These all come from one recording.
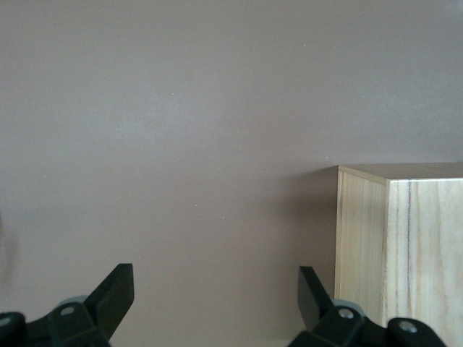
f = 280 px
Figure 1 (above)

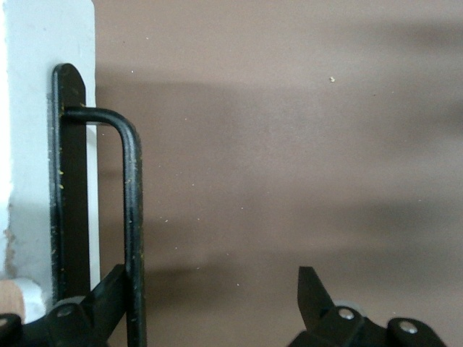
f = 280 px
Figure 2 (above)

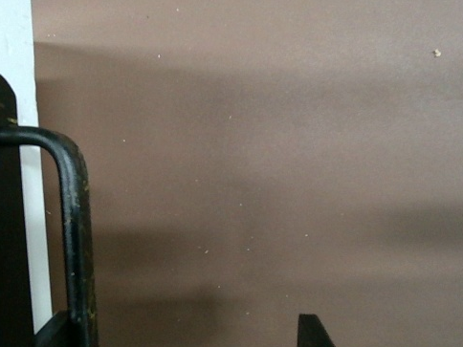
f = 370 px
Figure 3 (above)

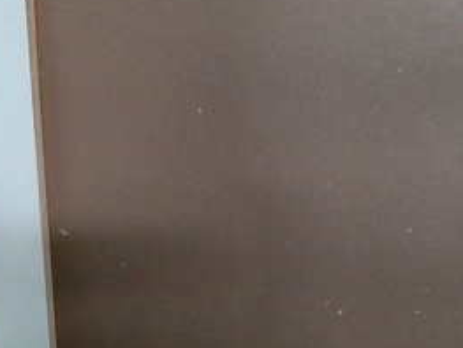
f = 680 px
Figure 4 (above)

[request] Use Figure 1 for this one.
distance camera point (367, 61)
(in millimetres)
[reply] Approximately 575 millimeters.
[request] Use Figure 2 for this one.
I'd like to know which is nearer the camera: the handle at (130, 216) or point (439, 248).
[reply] It's the handle at (130, 216).
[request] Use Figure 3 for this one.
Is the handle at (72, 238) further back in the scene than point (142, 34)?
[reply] No
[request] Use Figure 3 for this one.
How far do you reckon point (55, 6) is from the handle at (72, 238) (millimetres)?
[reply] It's about 235 millimeters.
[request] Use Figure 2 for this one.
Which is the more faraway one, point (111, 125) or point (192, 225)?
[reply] Looks like point (192, 225).
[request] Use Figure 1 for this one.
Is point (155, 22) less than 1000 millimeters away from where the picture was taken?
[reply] Yes
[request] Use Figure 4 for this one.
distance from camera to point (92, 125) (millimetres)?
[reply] It's about 308 millimeters away.
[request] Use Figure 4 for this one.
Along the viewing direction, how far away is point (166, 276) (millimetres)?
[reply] I'd estimate 308 millimeters.
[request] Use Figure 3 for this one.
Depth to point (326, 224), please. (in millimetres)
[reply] I'd say 287 millimeters.
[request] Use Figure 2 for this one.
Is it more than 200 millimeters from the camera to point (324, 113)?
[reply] Yes
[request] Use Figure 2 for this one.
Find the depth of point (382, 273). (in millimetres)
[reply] Roughly 301 millimeters.
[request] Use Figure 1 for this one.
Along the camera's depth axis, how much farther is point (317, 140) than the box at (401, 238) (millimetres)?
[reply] 196 millimeters farther.
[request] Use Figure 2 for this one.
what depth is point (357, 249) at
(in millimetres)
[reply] The camera is 299 millimeters from point (357, 249).
